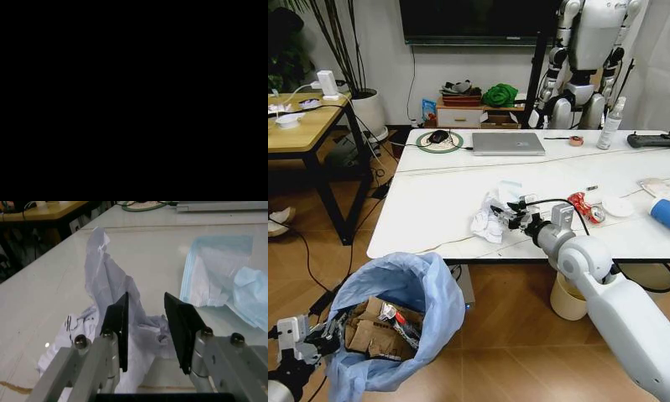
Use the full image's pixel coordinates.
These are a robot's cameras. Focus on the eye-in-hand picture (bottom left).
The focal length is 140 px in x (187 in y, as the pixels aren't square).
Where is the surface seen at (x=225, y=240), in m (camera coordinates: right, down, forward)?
(0.113, -0.057, 0.166)

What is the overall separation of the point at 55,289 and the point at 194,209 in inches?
15.51

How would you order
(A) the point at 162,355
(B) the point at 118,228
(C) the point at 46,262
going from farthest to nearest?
1. (B) the point at 118,228
2. (C) the point at 46,262
3. (A) the point at 162,355

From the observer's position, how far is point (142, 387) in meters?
0.131

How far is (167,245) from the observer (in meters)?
0.292

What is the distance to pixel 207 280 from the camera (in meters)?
0.174

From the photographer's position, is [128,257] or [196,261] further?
[128,257]

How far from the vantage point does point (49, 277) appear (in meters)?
0.287

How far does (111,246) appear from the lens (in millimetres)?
333

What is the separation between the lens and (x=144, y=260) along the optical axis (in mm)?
267

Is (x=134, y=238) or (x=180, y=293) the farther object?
(x=134, y=238)

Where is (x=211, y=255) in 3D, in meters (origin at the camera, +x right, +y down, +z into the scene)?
(0.102, -0.046, 0.176)

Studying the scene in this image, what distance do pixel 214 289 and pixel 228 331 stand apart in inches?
1.57

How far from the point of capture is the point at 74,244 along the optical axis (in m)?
0.381

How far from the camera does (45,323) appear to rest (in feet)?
0.654

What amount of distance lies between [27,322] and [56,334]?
0.065 meters

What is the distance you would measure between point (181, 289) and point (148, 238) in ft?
0.555

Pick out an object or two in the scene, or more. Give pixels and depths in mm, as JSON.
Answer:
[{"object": "light-blue face mask", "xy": [217, 280], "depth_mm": 163}]
